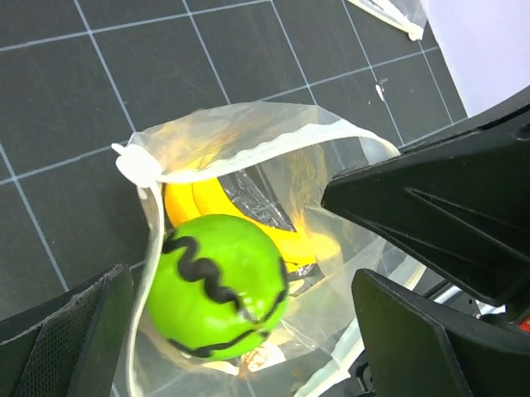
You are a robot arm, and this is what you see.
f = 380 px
More than 17 cm wide: is that true of the green round fruit?
(a) Yes
(b) No
b
Can you tell how far the green round fruit is from the camera?
(a) 29.8 cm
(b) 18.0 cm
b
